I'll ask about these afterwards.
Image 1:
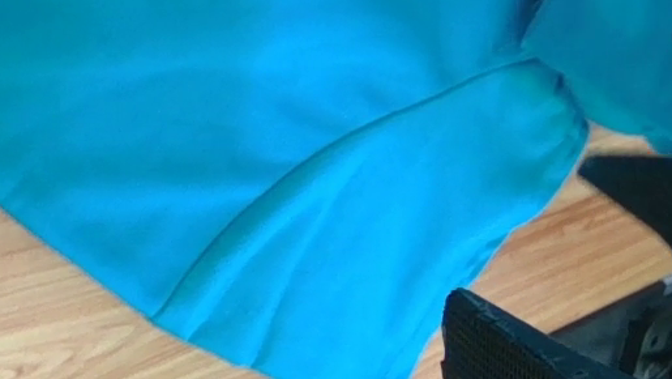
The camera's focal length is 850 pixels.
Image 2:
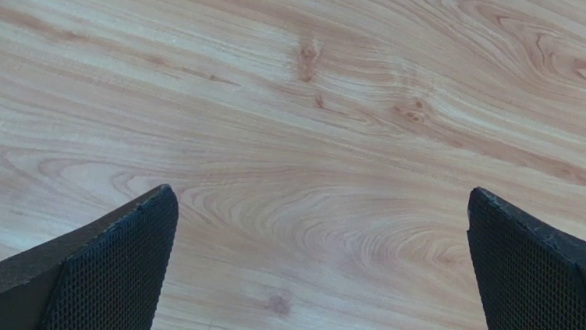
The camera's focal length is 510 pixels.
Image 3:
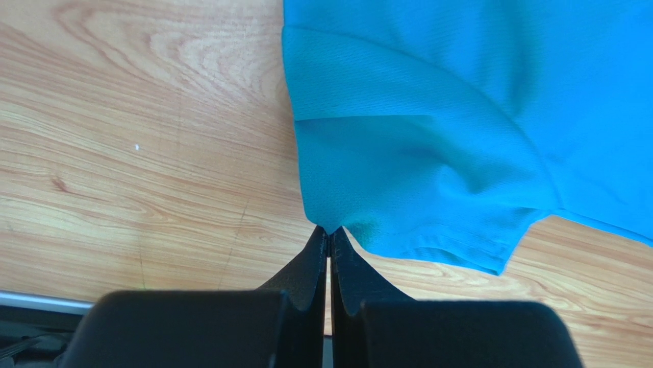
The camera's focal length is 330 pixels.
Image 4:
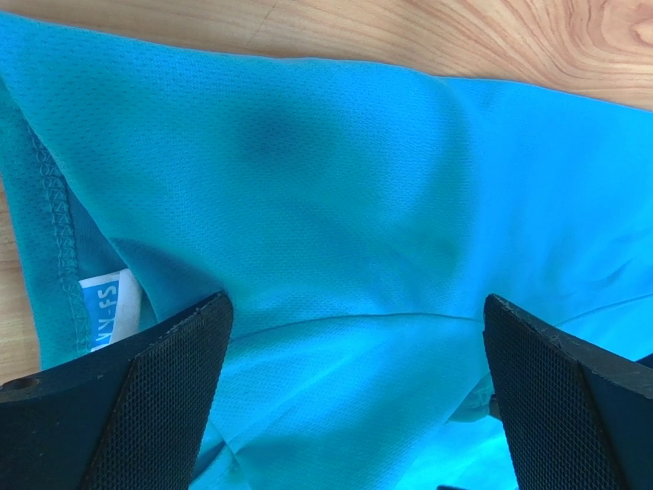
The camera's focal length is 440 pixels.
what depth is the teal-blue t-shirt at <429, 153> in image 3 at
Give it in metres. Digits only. 0.156
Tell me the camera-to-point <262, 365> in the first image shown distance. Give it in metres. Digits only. 0.278
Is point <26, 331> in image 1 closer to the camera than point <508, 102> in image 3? No
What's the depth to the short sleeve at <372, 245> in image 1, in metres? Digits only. 0.289
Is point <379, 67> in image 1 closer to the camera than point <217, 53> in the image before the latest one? No
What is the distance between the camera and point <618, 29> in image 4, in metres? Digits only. 0.189
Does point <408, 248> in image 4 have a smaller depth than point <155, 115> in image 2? Yes
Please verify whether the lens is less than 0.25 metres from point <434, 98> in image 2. No
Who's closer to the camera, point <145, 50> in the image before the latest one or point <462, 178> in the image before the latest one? point <145, 50> in the image before the latest one
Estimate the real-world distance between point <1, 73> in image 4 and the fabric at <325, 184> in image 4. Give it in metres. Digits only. 0.089
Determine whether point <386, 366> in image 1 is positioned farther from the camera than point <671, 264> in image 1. No
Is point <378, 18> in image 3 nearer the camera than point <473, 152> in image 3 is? Yes
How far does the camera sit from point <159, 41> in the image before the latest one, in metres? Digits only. 0.129
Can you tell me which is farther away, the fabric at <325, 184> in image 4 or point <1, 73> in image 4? fabric at <325, 184> in image 4
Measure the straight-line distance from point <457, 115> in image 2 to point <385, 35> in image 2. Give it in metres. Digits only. 0.084
